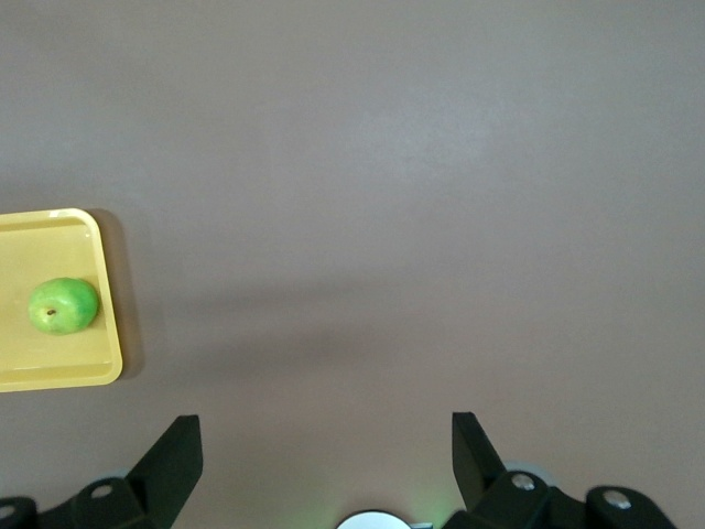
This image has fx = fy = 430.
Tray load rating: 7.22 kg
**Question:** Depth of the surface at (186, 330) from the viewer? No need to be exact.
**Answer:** 0.65 metres

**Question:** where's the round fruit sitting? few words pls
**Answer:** in the yellow tray

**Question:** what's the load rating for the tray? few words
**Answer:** 7.22 kg

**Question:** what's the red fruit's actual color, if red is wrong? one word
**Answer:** Green

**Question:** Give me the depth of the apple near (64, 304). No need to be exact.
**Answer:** 0.58 metres

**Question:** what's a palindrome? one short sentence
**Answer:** A palindrome is a word or phrase that reads the same forwards and backwards.

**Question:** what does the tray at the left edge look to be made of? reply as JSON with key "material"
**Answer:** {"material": "plastic"}

